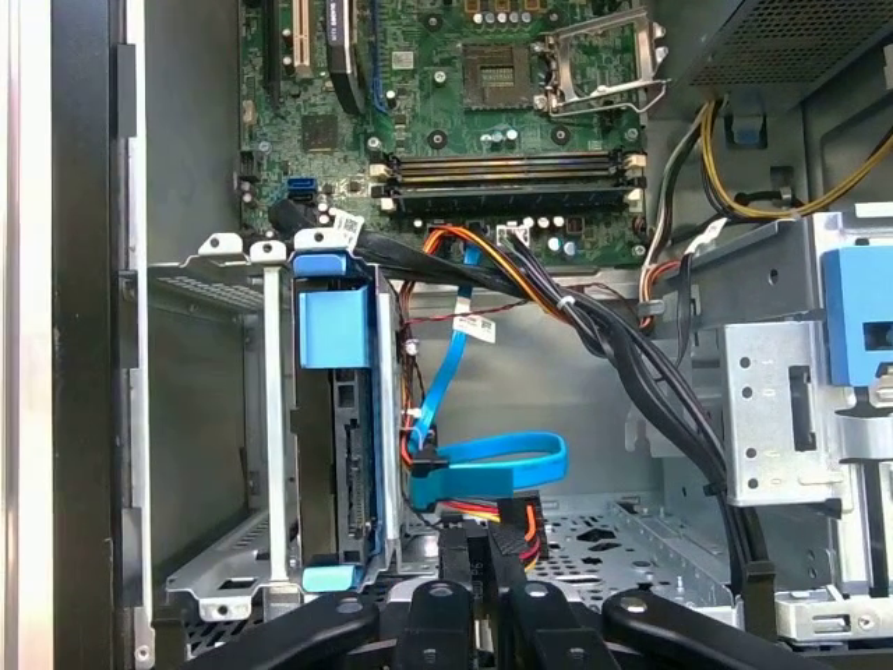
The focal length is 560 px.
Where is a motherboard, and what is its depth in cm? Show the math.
Pixel: (395, 112)
Edges: (242, 134), (642, 134)
Size in pixels = 642 − 242 = 400 px
True size ≈ 24.3 cm
Depth = focal length × true size / size in pixels = 560 × 24.3 / 400 = 34.0 cm
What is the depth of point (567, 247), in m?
0.325
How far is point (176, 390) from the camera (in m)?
0.246
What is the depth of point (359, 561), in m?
0.188
